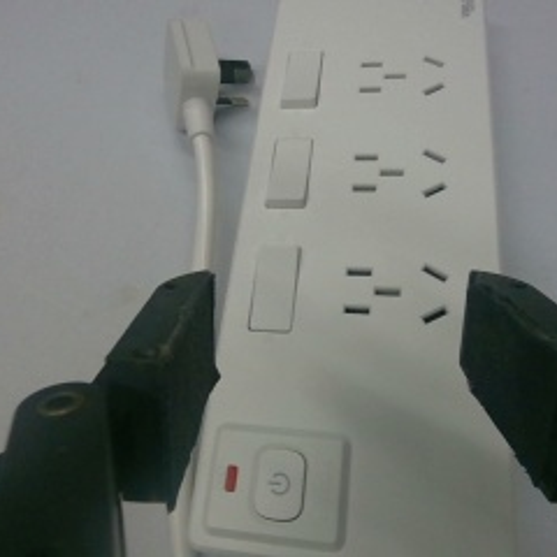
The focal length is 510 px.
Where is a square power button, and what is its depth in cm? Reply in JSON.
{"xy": [275, 502], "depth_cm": 13.5}
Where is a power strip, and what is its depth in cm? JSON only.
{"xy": [353, 460], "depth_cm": 13.7}
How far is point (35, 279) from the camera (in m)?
0.209
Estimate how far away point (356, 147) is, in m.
0.180
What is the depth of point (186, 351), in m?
0.078
